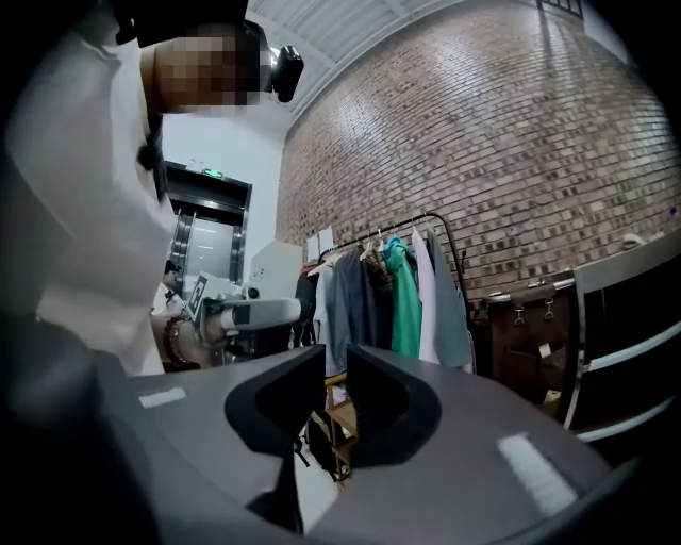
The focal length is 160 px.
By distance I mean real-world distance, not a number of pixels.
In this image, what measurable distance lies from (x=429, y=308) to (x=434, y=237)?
10.80 inches

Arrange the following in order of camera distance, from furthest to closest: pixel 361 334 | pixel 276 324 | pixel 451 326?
pixel 361 334 → pixel 451 326 → pixel 276 324

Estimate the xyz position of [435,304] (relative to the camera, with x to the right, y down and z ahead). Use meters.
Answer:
(0.336, 0.127, 0.514)

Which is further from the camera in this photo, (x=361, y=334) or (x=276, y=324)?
(x=361, y=334)

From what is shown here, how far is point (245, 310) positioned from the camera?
14.7cm

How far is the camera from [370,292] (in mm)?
844

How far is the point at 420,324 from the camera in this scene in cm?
56.1

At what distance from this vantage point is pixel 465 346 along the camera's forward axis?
433mm

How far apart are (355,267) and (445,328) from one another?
0.52 m

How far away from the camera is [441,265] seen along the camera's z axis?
0.54 meters

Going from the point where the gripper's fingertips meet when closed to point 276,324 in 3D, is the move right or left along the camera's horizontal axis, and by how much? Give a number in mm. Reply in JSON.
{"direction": "left", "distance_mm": 54}

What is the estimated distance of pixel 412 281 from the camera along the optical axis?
0.63 meters

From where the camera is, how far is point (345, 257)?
0.89m

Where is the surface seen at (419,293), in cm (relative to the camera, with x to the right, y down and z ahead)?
(31.0, 9.5, 58.8)

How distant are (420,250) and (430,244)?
46mm

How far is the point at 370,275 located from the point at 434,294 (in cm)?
39.3

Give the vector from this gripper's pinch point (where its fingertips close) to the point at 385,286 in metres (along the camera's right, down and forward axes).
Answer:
(0.258, 0.047, 0.764)

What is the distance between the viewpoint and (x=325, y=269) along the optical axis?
88.8 cm

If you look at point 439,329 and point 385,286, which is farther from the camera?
point 385,286

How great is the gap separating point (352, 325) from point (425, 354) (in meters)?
0.41

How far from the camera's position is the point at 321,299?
86.0cm

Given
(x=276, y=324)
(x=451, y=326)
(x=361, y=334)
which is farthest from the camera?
(x=361, y=334)

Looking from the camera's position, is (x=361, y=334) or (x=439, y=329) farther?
(x=361, y=334)

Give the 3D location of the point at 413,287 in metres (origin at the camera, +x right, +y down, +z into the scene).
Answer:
(0.296, 0.078, 0.619)

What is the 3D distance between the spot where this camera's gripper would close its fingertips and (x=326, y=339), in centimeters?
78.6

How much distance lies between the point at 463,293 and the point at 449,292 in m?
0.21
